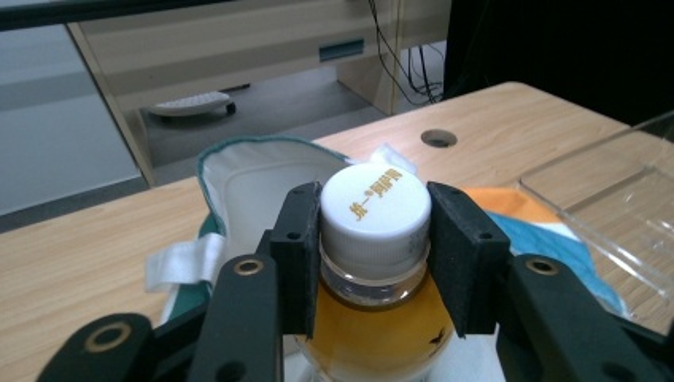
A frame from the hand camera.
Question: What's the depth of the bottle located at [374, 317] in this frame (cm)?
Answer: 8.4

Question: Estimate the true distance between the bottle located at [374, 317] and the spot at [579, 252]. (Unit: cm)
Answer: 15.8

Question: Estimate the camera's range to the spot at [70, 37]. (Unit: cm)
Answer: 103.0

